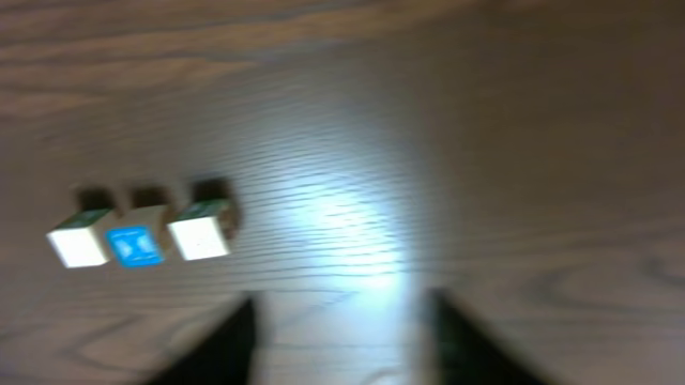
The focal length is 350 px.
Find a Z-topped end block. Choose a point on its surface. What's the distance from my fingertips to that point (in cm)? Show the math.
Where the fingertips would meet: pixel (338, 318), depth ~ 9.5 cm
Z-topped end block: pixel (77, 236), depth ~ 23.6 cm
Forward = object depth - fingertip depth = 23.6 - 9.5 = 14.1 cm
Right of the fingertips ~ -18.0 cm
Down from the fingertips ~ -0.3 cm
Distance = sqrt(forward**2 + right**2 + down**2) = sqrt(14.1**2 + (-18.0)**2 + (-0.3)**2) = 22.9 cm
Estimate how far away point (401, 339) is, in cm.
29.6
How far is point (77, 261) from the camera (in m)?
0.245
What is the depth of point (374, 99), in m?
0.211
